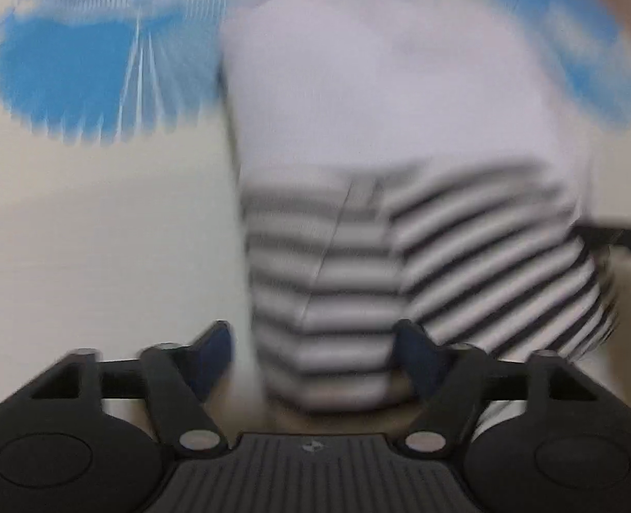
Prompt: So how far away from us is the spot at pixel (x=125, y=265) in this picture? Tell me briefly.
Response: 7.7 inches, roughly.

Prompt: So how far away from us is the spot at pixel (x=69, y=437) in this picture? Tell me briefly.
Response: 2.1 inches, roughly.

Prompt: So how far away from us is the spot at pixel (x=260, y=441) in this picture? Tell me briefly.
Response: 2.5 inches, roughly.

Prompt: So how far away from us is the spot at pixel (x=544, y=58) in this picture? Tell me briefly.
Response: 16.7 inches, roughly.

Prompt: So how far away from us is the spot at pixel (x=296, y=73) in this picture? Tell me briefly.
Response: 6.8 inches, roughly.

Prompt: So how far away from us is the spot at pixel (x=49, y=278) in this picture? Tell me briefly.
Response: 7.1 inches, roughly.

Prompt: Give the depth of the spot at pixel (x=31, y=66) relative to the camera. Tell me briefly.
Response: It's 8.8 inches away.

